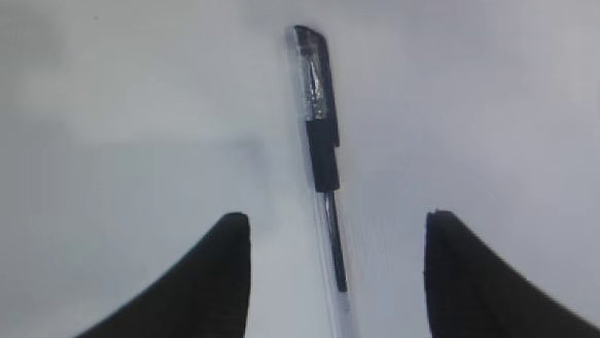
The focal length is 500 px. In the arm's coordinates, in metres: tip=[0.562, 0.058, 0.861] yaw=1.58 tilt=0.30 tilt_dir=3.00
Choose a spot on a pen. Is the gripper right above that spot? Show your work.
Pen: at (320, 153)
Going straight down, the gripper lands at: (326, 180)
Gap right in the picture ~ -0.003 m
Gap up in the picture ~ 0.011 m
Picture right, in the arm's axes = (cos(yaw), sin(yaw)) = (cos(1.58), sin(1.58)) = (-0.009, 1.000)
Picture up, in the arm's axes = (-sin(yaw), cos(yaw)) = (-1.000, -0.009)
Move = gap right * picture right + gap up * picture up = -0.003 * (-0.009, 1.000) + 0.011 * (-1.000, -0.009) = (-0.011, -0.003) m
Goal = tip + move = (0.562, 0.058) + (-0.011, -0.003) = (0.551, 0.055) m
Length of the move = sqrt((-0.011)**2 + (-0.003)**2) = 0.011 m
Lined up (within 0.02 m)? 0.011 < 0.02, so yes
